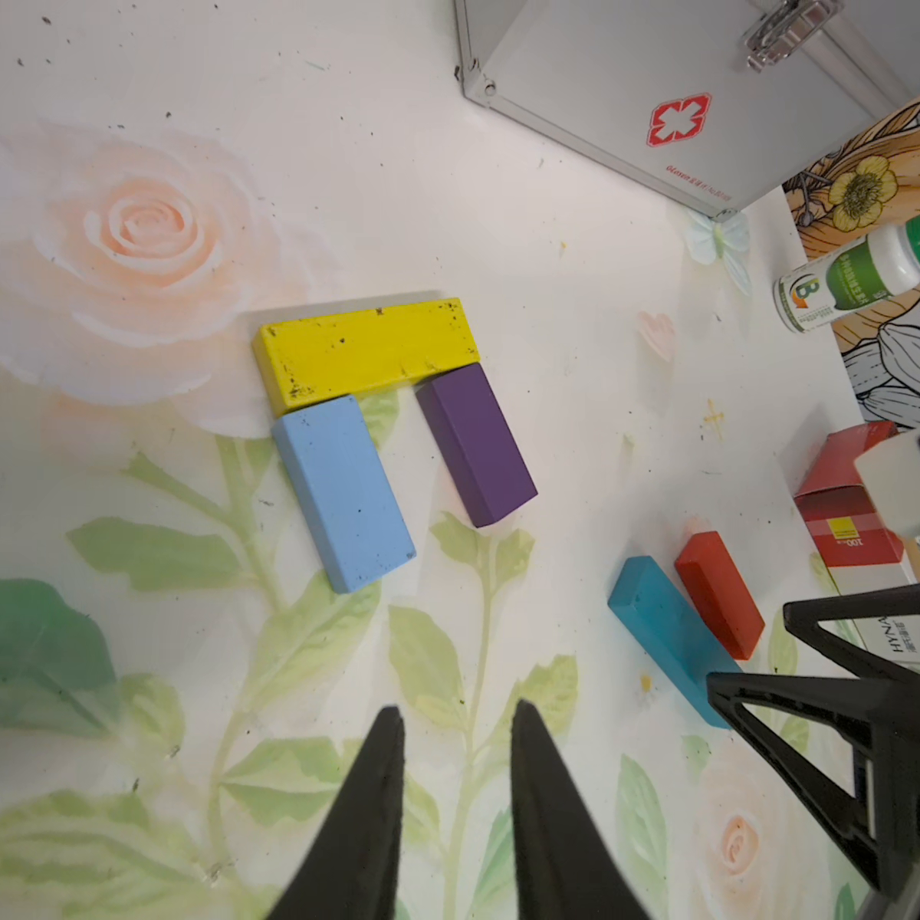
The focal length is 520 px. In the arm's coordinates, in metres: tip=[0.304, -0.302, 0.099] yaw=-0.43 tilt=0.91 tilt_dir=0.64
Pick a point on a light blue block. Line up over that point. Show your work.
Light blue block: at (353, 515)
Spot straight below the gripper: (313, 682)
Error right in the picture ≈ 0.006 m
Error up in the picture ≈ 0.051 m
Picture right, in the arm's axes = (cos(yaw), sin(yaw)) = (cos(-0.43), sin(-0.43)) = (0.909, -0.417)
Picture up, in the arm's axes = (-sin(yaw), cos(yaw)) = (0.417, 0.909)
Move = error right × picture right + error up × picture up = 0.006 × (0.909, -0.417) + 0.051 × (0.417, 0.909) = (0.027, 0.044) m
New position = tip + move = (0.304, -0.302) + (0.027, 0.044) = (0.331, -0.258) m
Length of the move = √(0.027² + 0.044²) = 0.052 m
Lined up before the move (within 0.02 m)? 0.052 ≥ 0.02, so no
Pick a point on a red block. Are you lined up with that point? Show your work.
Red block: at (705, 566)
Spot straight below the gripper: (313, 682)
Error right in the picture ≈ 0.209 m
Error up in the picture ≈ 0.043 m
Picture right, in the arm's axes = (cos(yaw), sin(yaw)) = (cos(-0.43), sin(-0.43)) = (0.909, -0.417)
Picture up, in the arm's axes = (-sin(yaw), cos(yaw)) = (0.417, 0.909)
Move = error right × picture right + error up × picture up = 0.209 × (0.909, -0.417) + 0.043 × (0.417, 0.909) = (0.208, -0.048) m
New position = tip + move = (0.304, -0.302) + (0.208, -0.048) = (0.512, -0.350) m
Length of the move = √(0.208² + (-0.048)²) = 0.213 m
Lined up (within 0.02 m)? 0.213 ≥ 0.02, so no
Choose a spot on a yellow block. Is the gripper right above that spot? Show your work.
Yellow block: at (337, 356)
Spot straight below the gripper: (313, 682)
Error right in the picture ≈ -0.003 m
Error up in the picture ≈ 0.107 m
Picture right, in the arm's axes = (cos(yaw), sin(yaw)) = (cos(-0.43), sin(-0.43)) = (0.909, -0.417)
Picture up, in the arm's axes = (-sin(yaw), cos(yaw)) = (0.417, 0.909)
Move = error right × picture right + error up × picture up = -0.003 × (0.909, -0.417) + 0.107 × (0.417, 0.909) = (0.042, 0.099) m
New position = tip + move = (0.304, -0.302) + (0.042, 0.099) = (0.346, -0.203) m
Length of the move = √(0.042² + 0.099²) = 0.108 m
Lined up (within 0.02 m)? 0.108 ≥ 0.02, so no
